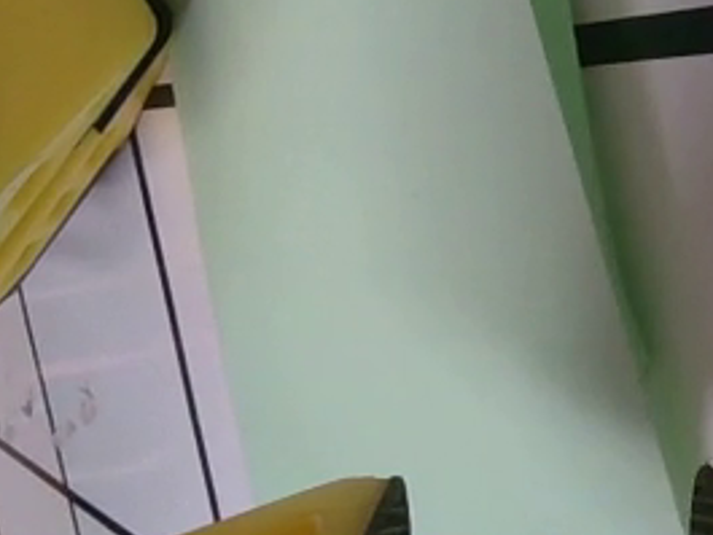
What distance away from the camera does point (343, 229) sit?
0.471ft

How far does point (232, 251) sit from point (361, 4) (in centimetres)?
6.0

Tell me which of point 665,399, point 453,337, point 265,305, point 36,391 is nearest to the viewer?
point 665,399

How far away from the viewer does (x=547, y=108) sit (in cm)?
10.3

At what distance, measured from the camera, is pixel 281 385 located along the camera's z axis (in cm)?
17.2

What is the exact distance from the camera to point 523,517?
4.99 inches

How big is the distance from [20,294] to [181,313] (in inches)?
4.09

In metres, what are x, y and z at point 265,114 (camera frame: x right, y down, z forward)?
(-0.013, -0.022, 0.153)

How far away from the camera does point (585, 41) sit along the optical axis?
0.096 metres

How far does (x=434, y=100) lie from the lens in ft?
0.389

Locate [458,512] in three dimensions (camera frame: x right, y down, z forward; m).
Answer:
(0.013, 0.031, 0.138)

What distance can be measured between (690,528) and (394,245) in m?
0.050

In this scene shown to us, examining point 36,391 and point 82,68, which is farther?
point 36,391

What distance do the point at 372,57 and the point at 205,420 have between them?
9.8 cm

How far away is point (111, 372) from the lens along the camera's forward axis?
0.798 ft

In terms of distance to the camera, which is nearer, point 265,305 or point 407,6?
point 407,6

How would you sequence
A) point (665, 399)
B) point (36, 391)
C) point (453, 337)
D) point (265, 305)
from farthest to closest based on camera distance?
point (36, 391), point (265, 305), point (453, 337), point (665, 399)

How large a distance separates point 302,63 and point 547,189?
0.047 m

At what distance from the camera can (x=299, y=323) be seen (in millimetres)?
161

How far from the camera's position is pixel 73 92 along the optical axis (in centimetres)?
14.1

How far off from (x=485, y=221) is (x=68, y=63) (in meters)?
0.060

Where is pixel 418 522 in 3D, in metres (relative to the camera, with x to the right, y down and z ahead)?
(0.009, 0.034, 0.148)

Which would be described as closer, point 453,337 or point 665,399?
point 665,399
